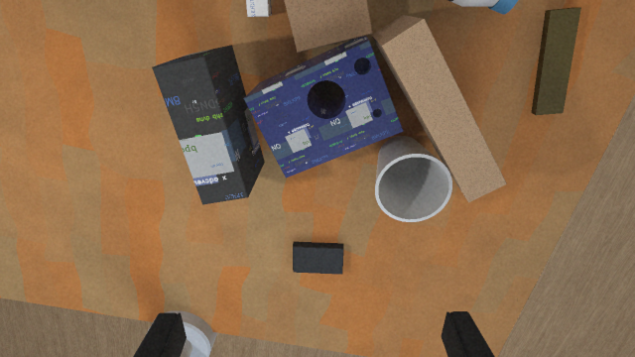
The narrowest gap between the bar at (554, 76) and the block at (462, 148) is 6.4 cm.
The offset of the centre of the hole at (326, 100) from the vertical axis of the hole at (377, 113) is 4.4 cm.
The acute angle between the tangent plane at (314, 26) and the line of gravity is 90 degrees.
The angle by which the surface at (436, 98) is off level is 0 degrees.
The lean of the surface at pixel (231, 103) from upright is 0 degrees.
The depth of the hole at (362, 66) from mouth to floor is 1.6 cm.
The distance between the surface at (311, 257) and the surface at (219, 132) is 20.5 cm.
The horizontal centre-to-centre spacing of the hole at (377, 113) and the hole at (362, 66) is 4.1 cm.
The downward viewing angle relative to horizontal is 65 degrees.
